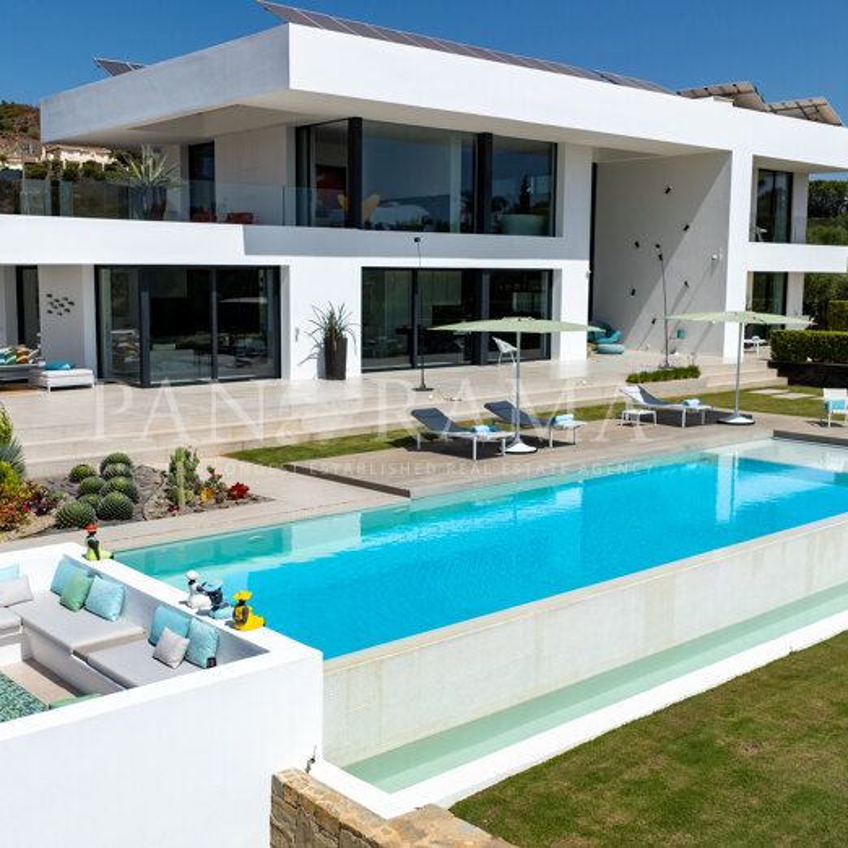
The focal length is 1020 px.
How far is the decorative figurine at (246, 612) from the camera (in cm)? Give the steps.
Edges: (247, 590), (247, 631)
Physical span ≈ 30.1 cm
Apparent span = 631 − 590 = 41 px
Depth = focal length × physical span ÷ apparent span = 1020 × 30.1 ÷ 41 = 748.8 cm
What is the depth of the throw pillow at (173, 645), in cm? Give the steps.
Edges: (178, 634), (163, 664)
Physical span ≈ 25.9 cm
Apparent span = √((178 − 163)² + (664 − 634)²) = 34 px
Depth = focal length × physical span ÷ apparent span = 1020 × 25.9 ÷ 34 = 777.0 cm
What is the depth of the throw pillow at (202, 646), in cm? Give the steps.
Edges: (205, 620), (200, 668)
Physical span ≈ 36.1 cm
Apparent span = √((205 − 200)² + (668 − 620)²) = 48 px
Depth = focal length × physical span ÷ apparent span = 1020 × 36.1 ÷ 48 = 767.1 cm
